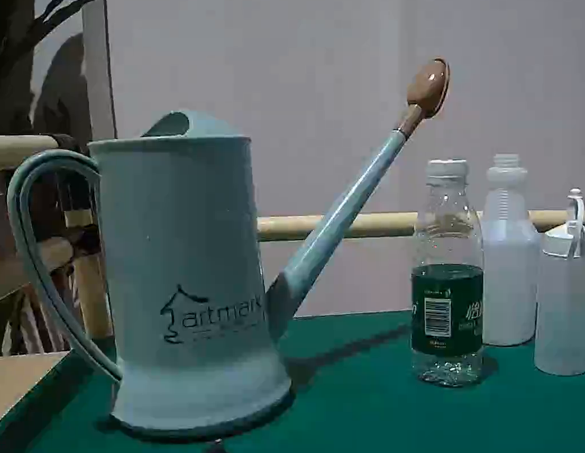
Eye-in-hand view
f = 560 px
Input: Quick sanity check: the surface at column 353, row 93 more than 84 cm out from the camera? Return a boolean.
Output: True
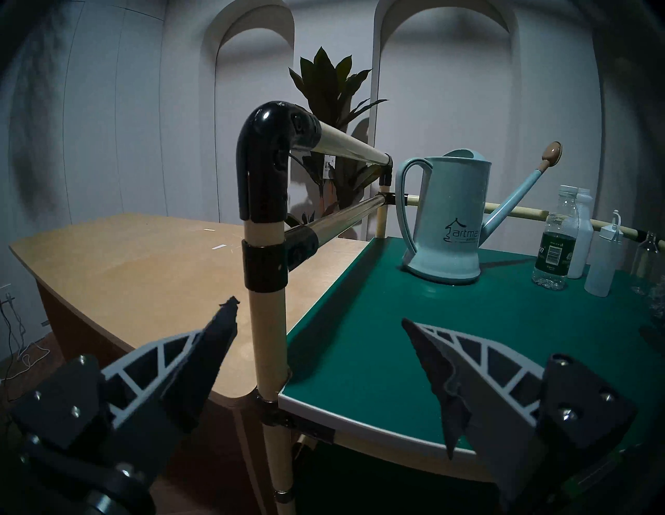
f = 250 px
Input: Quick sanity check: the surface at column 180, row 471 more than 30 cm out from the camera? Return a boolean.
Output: True
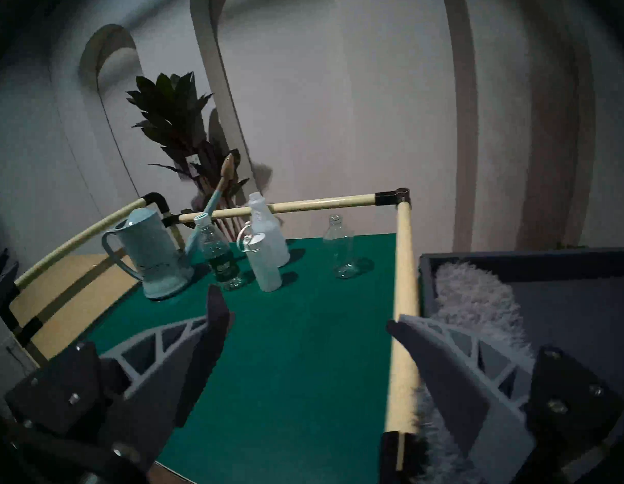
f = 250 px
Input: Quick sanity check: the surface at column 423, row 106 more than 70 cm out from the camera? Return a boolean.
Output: True
